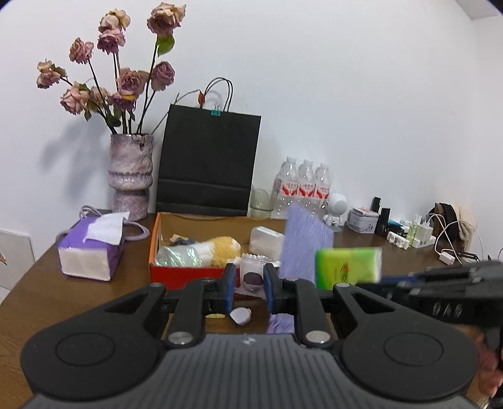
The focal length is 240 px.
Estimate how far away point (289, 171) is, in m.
0.730
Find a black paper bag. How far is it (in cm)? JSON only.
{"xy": [208, 152], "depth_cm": 59.5}
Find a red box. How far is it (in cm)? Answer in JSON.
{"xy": [198, 227], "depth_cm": 53.3}
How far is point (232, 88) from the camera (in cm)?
64.6
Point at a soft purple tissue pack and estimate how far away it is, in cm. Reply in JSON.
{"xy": [88, 259], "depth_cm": 31.2}
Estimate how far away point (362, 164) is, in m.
0.822
